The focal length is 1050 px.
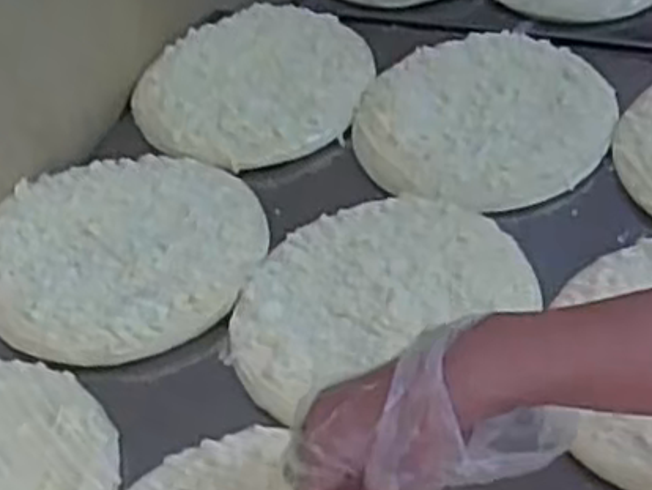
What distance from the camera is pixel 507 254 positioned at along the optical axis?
698 mm

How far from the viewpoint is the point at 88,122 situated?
87.4 cm

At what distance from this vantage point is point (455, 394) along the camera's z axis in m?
0.44

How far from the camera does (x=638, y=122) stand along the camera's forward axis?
2.505ft

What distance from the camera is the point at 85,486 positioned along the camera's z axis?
622 millimetres

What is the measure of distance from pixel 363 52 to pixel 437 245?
26.2 centimetres

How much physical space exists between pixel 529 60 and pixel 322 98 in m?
0.17

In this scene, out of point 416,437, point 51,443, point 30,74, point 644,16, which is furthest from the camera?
point 644,16

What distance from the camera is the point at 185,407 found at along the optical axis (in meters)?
0.68

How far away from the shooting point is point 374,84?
86.7 cm

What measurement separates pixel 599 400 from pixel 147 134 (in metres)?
0.53

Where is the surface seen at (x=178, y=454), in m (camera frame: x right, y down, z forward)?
(-0.087, 0.124, 0.629)

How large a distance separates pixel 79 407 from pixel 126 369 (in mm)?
53

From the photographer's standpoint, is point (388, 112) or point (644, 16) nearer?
point (388, 112)

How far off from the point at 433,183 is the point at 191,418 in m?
0.25

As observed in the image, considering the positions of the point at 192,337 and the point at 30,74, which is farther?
the point at 30,74

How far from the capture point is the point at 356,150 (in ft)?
2.77

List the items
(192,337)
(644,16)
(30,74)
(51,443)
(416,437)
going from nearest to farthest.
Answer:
(416,437), (51,443), (192,337), (30,74), (644,16)

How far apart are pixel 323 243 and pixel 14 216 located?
0.775 ft

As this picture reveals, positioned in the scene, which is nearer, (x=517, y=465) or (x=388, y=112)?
(x=517, y=465)

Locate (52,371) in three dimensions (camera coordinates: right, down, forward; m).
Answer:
(-0.177, 0.082, 0.695)

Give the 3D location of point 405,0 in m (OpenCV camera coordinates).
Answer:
(0.085, -0.258, 1.104)

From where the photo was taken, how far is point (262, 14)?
3.140 ft
